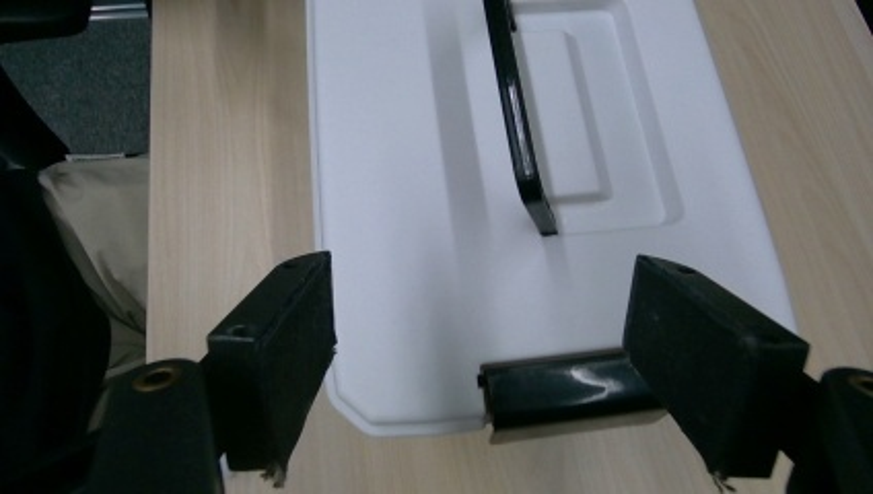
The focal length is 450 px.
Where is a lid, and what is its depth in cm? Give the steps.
Pixel: (412, 206)
Edges: (316, 221), (755, 185)
Span in pixels = sqrt((755 - 316)^2 + (221 - 185)^2) = 440 px
Actual span ≈ 17.7 cm
Distance = focal length * actual span / span in pixels = 450 * 17.7 / 440 = 18.1 cm
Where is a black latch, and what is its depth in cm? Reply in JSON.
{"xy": [561, 394], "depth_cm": 15.5}
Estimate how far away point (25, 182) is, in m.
0.392
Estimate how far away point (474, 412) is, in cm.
15.4
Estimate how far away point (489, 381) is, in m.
0.154
